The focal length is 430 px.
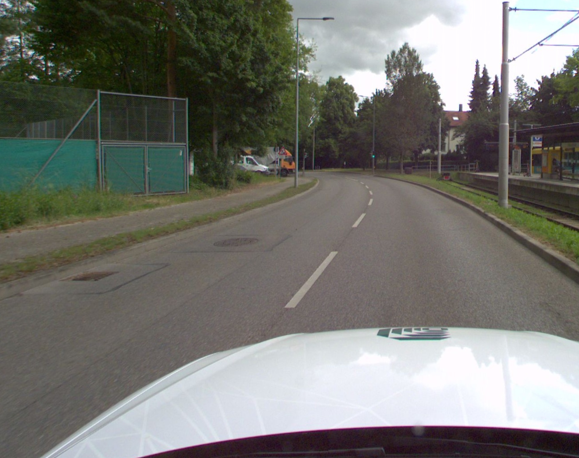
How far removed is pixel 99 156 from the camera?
18205 millimetres

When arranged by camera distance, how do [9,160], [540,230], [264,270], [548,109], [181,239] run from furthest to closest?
[548,109] > [9,160] > [181,239] > [540,230] > [264,270]

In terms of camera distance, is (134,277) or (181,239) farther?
(181,239)

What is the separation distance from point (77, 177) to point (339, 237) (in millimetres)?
12206

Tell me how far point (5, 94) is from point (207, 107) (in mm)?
31425

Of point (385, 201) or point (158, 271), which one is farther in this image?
point (385, 201)

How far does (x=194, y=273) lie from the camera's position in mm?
7028

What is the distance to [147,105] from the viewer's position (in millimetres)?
29204

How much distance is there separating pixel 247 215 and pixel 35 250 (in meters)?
6.03

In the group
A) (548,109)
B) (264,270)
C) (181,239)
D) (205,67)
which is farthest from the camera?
(548,109)

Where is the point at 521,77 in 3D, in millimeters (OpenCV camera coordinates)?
(32537, -20837, 53594)

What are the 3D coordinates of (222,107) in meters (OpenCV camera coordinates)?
(-3.05, -5.87, 22.07)

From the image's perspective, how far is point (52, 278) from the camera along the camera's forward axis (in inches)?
277

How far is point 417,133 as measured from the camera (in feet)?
153

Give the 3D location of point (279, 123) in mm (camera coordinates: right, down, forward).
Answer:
(-439, -6092, 25845)

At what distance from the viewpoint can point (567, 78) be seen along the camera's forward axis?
1734 inches

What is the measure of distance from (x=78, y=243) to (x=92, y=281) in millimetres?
2715

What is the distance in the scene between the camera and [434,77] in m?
55.7

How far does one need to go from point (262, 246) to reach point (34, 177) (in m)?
11.5

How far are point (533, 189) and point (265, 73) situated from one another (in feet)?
52.8

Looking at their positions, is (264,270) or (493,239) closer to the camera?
(264,270)

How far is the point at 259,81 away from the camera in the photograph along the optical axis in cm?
1992

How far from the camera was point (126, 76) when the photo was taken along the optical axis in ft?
103
